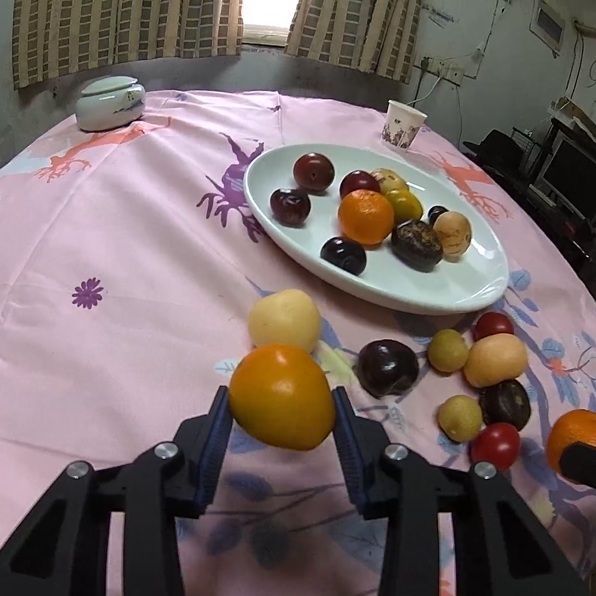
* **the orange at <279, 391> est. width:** 3.8 cm
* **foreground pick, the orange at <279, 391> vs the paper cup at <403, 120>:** The orange
